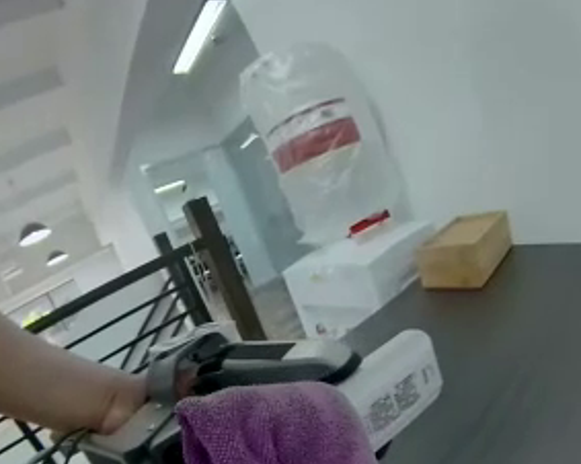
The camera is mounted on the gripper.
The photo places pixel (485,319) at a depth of 41 centimetres.
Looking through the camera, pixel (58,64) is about 301 centimetres away.
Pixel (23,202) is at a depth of 370 centimetres.
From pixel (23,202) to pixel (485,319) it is 535 centimetres.
